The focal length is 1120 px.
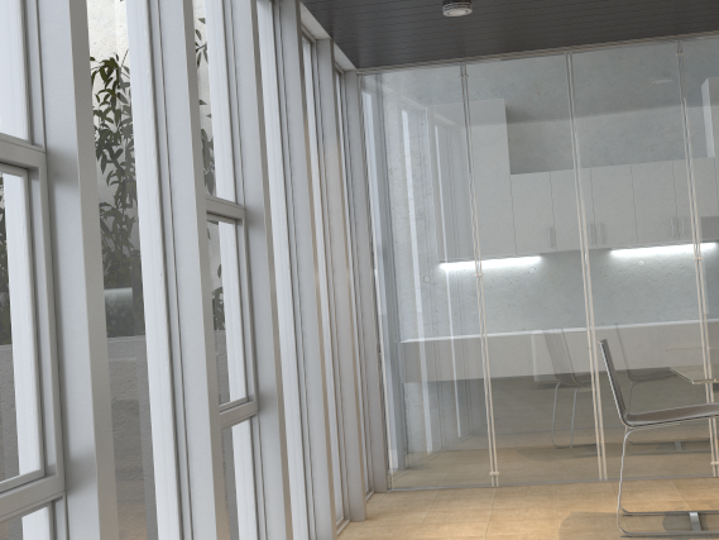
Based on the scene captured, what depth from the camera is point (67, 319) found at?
8.70ft

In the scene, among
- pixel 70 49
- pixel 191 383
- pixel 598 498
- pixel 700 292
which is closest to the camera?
pixel 70 49

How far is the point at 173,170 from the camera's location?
11.7 feet

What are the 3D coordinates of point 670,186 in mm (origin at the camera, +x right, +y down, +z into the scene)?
(1907, -512, 6874)

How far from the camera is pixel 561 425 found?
22.9 ft

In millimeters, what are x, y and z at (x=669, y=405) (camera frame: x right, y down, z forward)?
(1888, 824, 6857)

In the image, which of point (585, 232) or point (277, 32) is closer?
point (277, 32)

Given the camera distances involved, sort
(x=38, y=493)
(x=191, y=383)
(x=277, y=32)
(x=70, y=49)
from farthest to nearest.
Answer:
1. (x=277, y=32)
2. (x=191, y=383)
3. (x=70, y=49)
4. (x=38, y=493)

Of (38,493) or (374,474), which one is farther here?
(374,474)

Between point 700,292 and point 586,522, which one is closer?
point 586,522

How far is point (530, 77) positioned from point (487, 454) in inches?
93.6

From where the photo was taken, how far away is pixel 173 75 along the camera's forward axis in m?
3.58

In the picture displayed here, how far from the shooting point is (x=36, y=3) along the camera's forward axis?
268 cm

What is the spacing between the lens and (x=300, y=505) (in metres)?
5.20

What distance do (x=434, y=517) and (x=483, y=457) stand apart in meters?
0.94

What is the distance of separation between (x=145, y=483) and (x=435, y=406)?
399 centimetres

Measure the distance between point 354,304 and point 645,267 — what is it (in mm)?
1820

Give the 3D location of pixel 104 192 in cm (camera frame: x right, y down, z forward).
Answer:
(-71, -21, 311)

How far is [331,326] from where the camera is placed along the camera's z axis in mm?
6256

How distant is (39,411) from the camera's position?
8.56ft

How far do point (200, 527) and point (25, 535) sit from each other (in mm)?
1077

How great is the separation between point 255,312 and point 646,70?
358 centimetres

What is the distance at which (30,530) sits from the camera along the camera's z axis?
253 centimetres
